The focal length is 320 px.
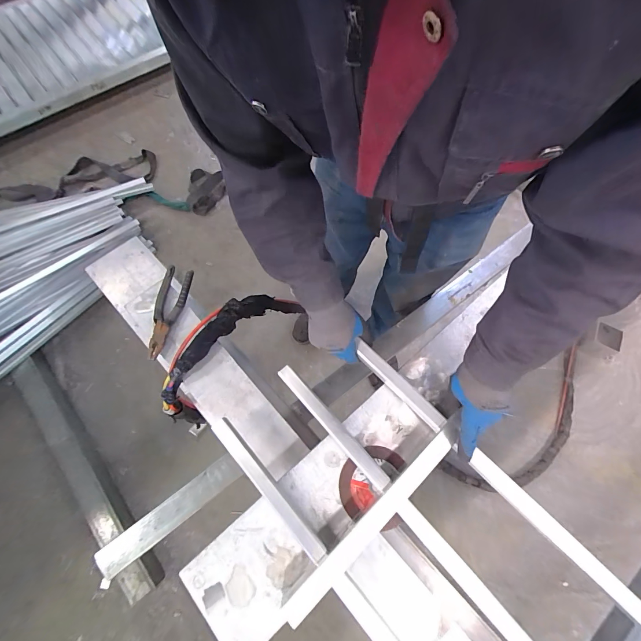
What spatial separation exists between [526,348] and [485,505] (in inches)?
39.59

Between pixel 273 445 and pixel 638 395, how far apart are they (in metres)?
1.495

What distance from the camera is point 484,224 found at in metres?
0.593

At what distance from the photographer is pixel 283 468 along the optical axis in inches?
22.81

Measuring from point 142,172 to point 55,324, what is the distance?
850mm

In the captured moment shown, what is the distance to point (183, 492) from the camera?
2.297ft

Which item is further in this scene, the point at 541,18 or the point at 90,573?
the point at 90,573

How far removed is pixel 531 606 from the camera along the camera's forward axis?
1058mm

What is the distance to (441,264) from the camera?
69.3 centimetres

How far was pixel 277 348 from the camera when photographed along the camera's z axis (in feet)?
4.245

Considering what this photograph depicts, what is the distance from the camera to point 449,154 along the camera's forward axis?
0.869 feet

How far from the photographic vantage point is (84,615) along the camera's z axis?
107.1 cm

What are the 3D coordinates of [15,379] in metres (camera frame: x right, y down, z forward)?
(-1.427, 0.275, 1.511)

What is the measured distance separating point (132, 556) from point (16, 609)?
88.9cm

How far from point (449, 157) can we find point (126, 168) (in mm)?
1764

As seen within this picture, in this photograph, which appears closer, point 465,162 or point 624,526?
point 465,162

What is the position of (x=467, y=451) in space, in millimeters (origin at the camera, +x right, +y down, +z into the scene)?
(229, 204, 501)

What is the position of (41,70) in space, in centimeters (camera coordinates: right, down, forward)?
(-46.2, -41.4, 53.3)

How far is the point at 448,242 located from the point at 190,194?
1.330 m

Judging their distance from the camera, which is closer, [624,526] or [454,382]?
[454,382]

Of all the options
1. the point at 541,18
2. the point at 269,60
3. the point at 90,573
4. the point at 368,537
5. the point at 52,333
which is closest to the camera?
the point at 541,18

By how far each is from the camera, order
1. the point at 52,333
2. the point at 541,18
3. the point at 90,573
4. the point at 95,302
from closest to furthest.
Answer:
the point at 541,18 < the point at 90,573 < the point at 52,333 < the point at 95,302

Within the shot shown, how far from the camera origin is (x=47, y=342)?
153.5 centimetres
